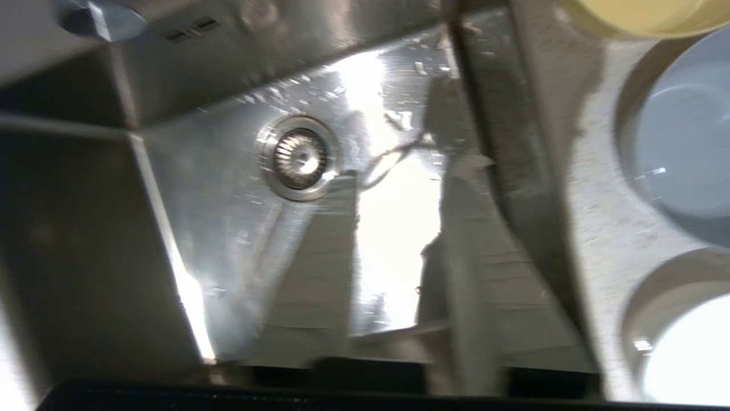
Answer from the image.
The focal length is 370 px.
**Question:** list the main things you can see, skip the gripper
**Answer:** sink, drain, counter, a few round dishes

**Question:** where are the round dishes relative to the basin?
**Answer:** on the counter, right of the basin

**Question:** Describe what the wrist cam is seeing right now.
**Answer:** The camera looks down into a shiny metal basin with a round drain, and the gripper's two fingers reach in from the bottom of the frame. A speckled light counter runs along the right side with yellow, pale blue-grey and white round dishes on it. The image is somewhat blurry and there's strong glare on the metal.

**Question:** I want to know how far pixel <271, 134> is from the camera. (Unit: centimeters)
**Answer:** 50.8

